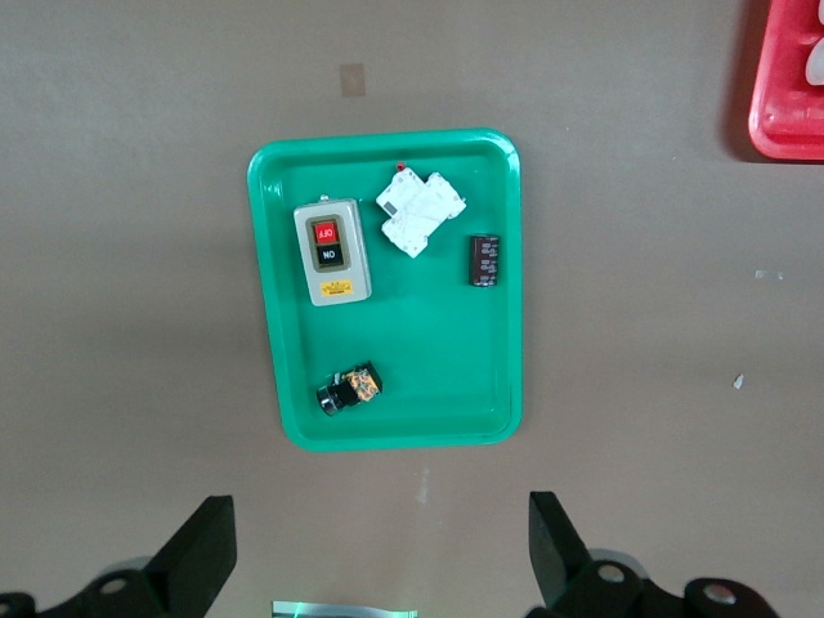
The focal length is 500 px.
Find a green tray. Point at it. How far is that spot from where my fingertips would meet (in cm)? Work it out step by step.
Where the fingertips would meet: at (384, 503), depth ≈ 16.4 cm
Green tray: at (439, 337), depth ≈ 54.8 cm
Forward = object depth - fingertip depth = 54.8 - 16.4 = 38.4 cm
Right of the fingertips ≈ 3.6 cm
Down from the fingertips ≈ -3.7 cm
Straight-line distance = √(forward² + right² + down²) = √(38.4² + 3.6² + (-3.7)²) = 38.7 cm
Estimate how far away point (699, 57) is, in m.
0.464
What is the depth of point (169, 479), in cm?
60.6
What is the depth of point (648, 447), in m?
0.581
